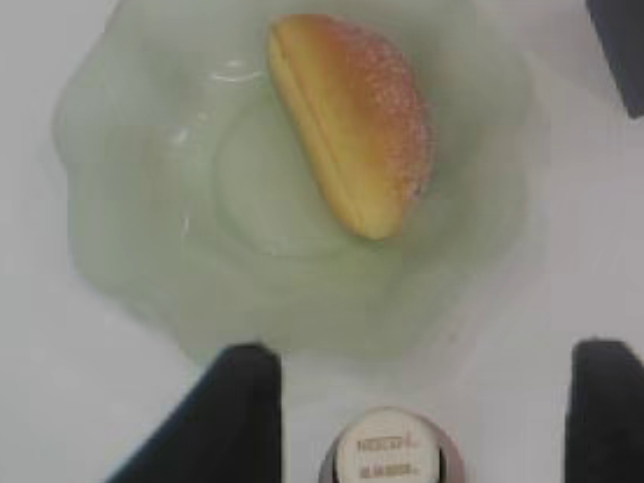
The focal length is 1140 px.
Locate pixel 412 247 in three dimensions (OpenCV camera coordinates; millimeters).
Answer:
(42, 3, 533)

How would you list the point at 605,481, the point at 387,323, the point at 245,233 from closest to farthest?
the point at 605,481
the point at 387,323
the point at 245,233

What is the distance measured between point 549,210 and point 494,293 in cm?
5.0

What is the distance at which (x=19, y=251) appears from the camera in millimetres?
565

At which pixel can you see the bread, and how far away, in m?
[349, 124], 0.502 m

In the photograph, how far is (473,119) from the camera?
1.751 ft

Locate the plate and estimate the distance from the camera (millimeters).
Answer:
(136, 166), 538 millimeters

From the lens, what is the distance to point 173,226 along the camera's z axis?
54.0 cm

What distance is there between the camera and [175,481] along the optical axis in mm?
92

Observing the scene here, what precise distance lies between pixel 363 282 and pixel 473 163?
0.245 feet

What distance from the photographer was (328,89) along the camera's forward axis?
507mm

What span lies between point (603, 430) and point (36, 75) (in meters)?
0.53

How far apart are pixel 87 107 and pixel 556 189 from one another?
0.741 ft

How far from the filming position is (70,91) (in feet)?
1.74

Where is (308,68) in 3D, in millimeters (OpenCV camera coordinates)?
(-7, -78, 514)

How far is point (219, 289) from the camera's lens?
0.53 meters

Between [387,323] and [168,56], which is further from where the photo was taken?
[168,56]

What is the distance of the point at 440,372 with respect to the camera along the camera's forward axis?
53.0 cm
